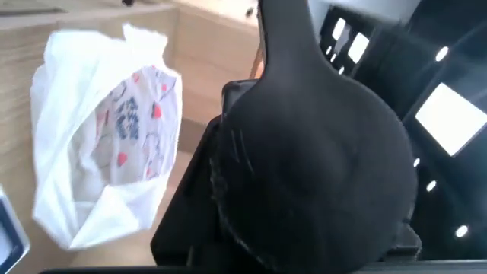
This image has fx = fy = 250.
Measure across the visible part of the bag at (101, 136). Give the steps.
True size ≈ 20.9 cm
Edges: (33, 138), (178, 135)
Apparent size = √((178 − 33)² + (138 − 135)²) = 145 px
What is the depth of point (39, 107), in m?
0.293
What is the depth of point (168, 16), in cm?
64.6
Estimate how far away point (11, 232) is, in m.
0.257
